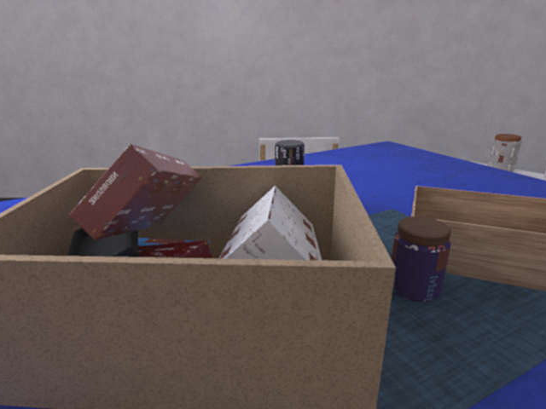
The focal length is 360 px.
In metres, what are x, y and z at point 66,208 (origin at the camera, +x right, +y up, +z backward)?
(-0.280, -0.005, -0.465)

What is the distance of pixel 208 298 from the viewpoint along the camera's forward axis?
281mm

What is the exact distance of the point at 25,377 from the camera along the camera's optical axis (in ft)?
1.06

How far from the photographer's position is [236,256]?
316 millimetres

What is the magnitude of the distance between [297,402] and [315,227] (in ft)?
0.85

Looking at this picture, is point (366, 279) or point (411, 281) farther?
point (411, 281)

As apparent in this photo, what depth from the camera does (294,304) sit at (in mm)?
280

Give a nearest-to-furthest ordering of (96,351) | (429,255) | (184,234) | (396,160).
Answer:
(96,351), (429,255), (184,234), (396,160)

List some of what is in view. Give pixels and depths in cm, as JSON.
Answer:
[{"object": "jar", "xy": [421, 258], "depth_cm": 46.9}, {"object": "bin", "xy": [508, 246], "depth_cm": 52.0}, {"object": "box", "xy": [135, 193], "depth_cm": 32.1}]

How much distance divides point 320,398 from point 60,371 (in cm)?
23.8

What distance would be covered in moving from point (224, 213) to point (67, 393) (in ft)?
0.95

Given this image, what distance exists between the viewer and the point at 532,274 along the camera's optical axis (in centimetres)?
52.2

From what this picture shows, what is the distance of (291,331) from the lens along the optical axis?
11.43 inches

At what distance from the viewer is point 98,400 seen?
331 mm

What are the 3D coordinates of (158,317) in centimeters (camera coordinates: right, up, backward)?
(-9.5, -9.3, -29.0)

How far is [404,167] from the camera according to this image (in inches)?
42.04

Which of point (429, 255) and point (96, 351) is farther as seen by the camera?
point (429, 255)

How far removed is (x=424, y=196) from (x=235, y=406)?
1.653ft
